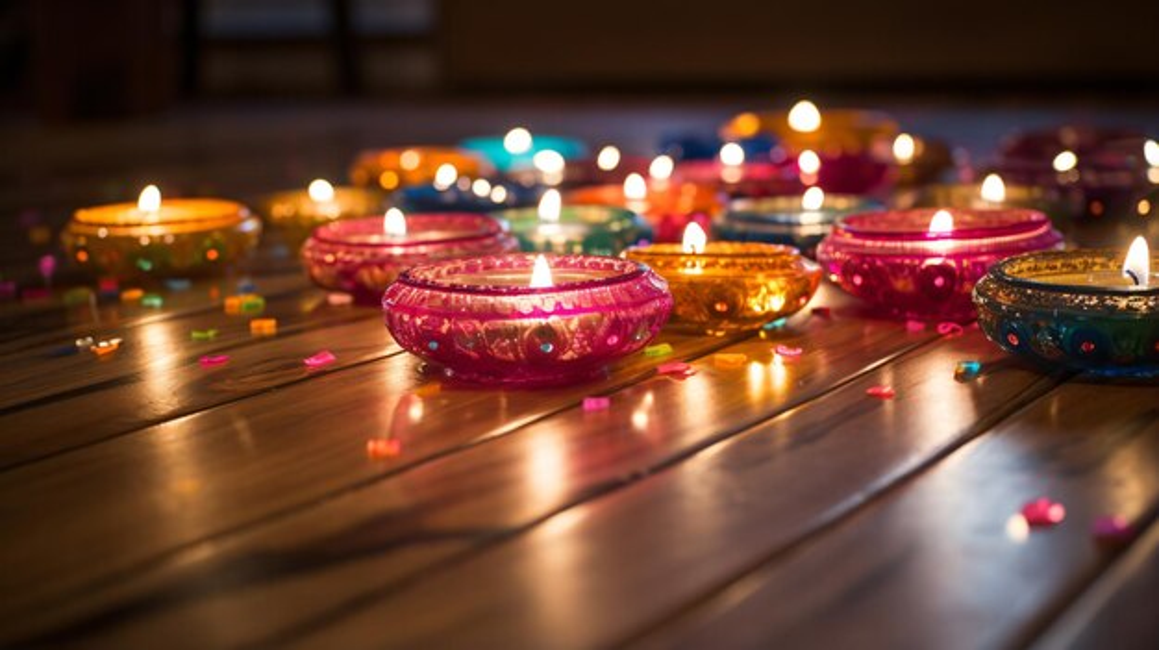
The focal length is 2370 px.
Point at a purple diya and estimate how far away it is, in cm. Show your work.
Location: (526, 317)
Edges: (386, 321), (671, 310)
Apparent span = sqrt((671 - 386)^2 + (321 - 310)^2) = 285 px
True span ≈ 8.0 cm
Depth = focal length * true span / apparent span = 2370 * 8.0 / 285 = 66.5 cm
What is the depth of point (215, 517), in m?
0.565
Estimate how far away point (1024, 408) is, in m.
0.634
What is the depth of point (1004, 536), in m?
0.540
